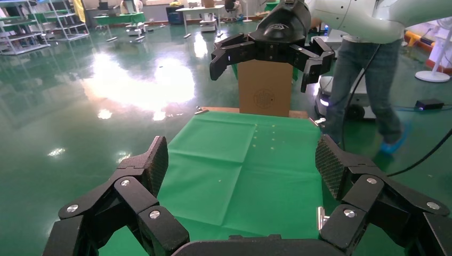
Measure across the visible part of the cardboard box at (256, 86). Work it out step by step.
Actual size: about 42.5 cm
Edge pixels: (238, 85), (291, 90)
Size in pixels = sqrt((291 - 238)^2 + (90 - 85)^2) = 53 px
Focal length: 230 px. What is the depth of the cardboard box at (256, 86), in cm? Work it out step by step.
Distance = focal length * actual size / size in pixels = 230 * 42.5 / 53 = 184.4 cm
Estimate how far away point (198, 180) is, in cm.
77.0
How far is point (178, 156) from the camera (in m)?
0.87
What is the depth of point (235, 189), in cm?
74.0
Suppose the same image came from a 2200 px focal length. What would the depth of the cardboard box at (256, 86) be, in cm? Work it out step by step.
Distance = focal length * actual size / size in pixels = 2200 * 42.5 / 53 = 1764.2 cm
